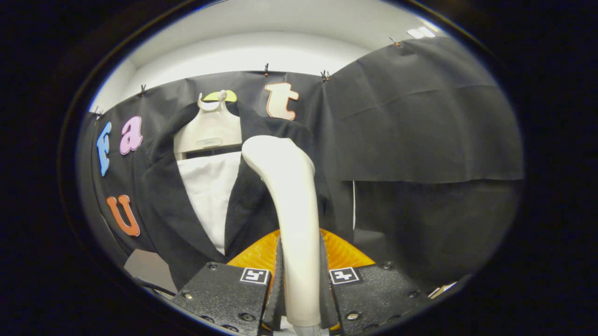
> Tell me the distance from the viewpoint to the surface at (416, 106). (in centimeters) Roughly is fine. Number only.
37
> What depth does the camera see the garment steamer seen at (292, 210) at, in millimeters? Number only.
113
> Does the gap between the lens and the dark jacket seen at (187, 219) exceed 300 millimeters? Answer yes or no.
no
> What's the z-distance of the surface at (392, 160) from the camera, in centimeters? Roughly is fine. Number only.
53
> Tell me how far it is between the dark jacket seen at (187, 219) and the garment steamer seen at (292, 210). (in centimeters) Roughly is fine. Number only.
17
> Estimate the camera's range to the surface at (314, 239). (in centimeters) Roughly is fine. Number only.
10
